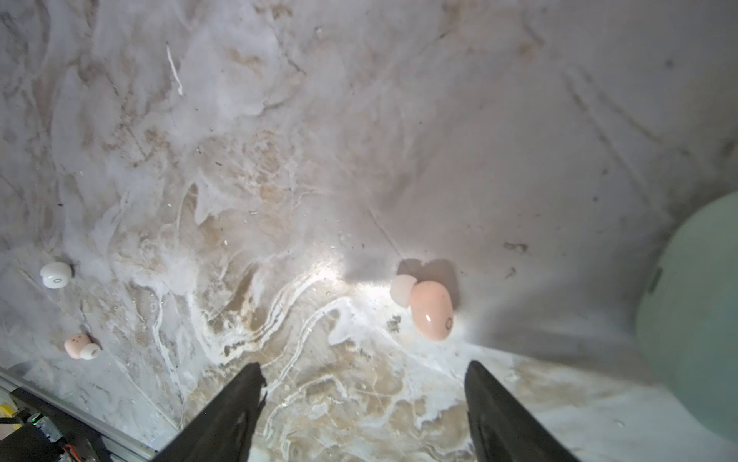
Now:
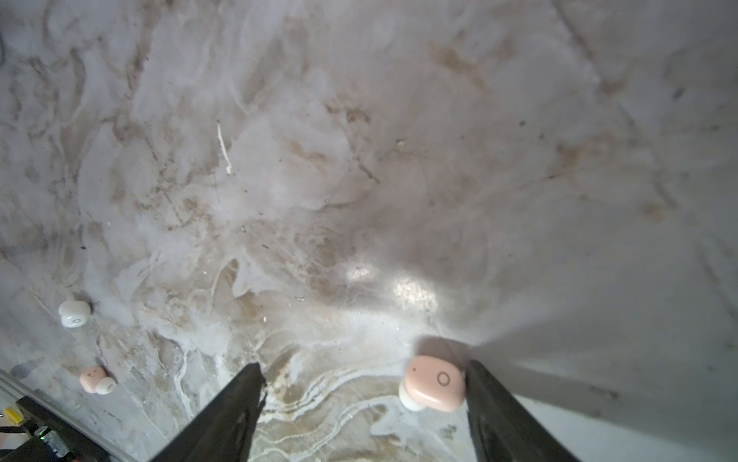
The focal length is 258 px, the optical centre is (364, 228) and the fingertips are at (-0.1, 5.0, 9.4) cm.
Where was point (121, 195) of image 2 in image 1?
[90, 140]
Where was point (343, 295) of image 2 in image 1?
[289, 199]
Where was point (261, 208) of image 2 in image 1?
[211, 124]
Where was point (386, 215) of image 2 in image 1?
[316, 106]
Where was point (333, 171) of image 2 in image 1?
[267, 71]
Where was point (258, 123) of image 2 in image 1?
[201, 36]
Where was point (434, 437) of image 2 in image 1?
[383, 333]
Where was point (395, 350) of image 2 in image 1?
[339, 247]
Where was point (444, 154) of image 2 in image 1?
[355, 33]
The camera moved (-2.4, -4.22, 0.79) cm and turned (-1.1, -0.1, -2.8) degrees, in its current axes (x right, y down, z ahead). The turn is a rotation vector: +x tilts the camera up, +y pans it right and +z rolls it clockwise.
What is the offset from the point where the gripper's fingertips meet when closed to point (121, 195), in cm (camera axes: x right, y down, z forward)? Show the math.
Match in image 1: (90, 140)
Lens distortion: small
With the camera's turn undone = (90, 140) rotated by (1.1, 0.1, 2.8) degrees = (94, 121)
Disparity in y = 121 - 195 = -74 px
Pixels from centre = 121 - 228 = -107 px
Depth = (focal length · move down - pixels from centre · move ahead) / disparity = (258 · (-4.22) - (-107) · 0.79) / (-74) = (-1088.76 - (-84.53)) / (-74) = -1004.23 / (-74) = 13.6 cm
Right of the camera = (x - centre x) · depth / focal length = (121 - 364) · 13.6 / 258 = -12.8 cm
Down from the camera = (y - centre y) · depth / focal length = (195 - 228) · 13.6 / 258 = -1.7 cm
From the fingertips = (right, down, depth) - fingertips = (-12.8, -1.7, 13.6) - (-0.1, 5.0, 9.4) = (-12.7, -6.7, 4.2) cm
Between the fingers? no
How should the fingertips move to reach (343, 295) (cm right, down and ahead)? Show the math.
Match in image 1: (289, 199)
Lens distortion: small
With the camera's turn undone = (289, 199) rotated by (1.1, 0.1, 2.8) degrees = (291, 190)
Disparity in y = 190 - 295 = -105 px
Pixels from centre = 190 - 228 = -38 px
Depth = (focal length · move down - pixels from centre · move ahead) / disparity = (258 · (-4.22) - (-38) · 0.79) / (-105) = (-1088.76 - (-30.02)) / (-105) = -1058.74 / (-105) = 10.1 cm
Right of the camera ≈ -0.8 cm
Down from the camera ≈ 2.4 cm
From the fingertips = (right, down, depth) - fingertips = (-0.8, 2.4, 10.1) - (-0.1, 5.0, 9.4) = (-0.7, -2.6, 0.7) cm
Between the fingers? no
